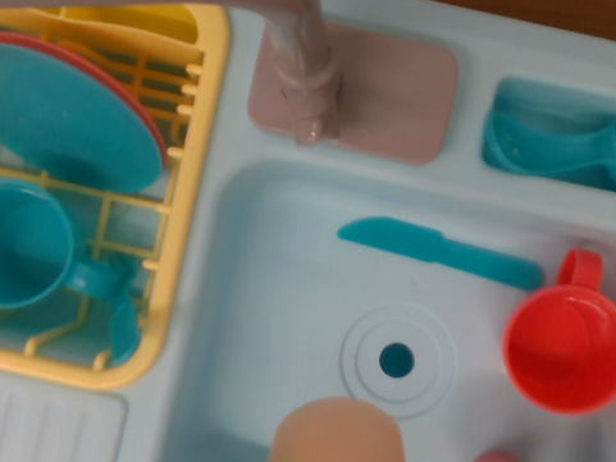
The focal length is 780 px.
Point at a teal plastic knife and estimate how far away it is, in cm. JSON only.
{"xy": [402, 238], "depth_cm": 40.2}
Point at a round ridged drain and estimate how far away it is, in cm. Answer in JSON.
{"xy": [397, 350], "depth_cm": 40.4}
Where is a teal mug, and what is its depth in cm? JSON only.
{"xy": [13, 242], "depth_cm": 39.7}
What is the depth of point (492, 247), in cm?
40.1
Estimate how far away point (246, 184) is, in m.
0.367
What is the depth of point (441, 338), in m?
0.403
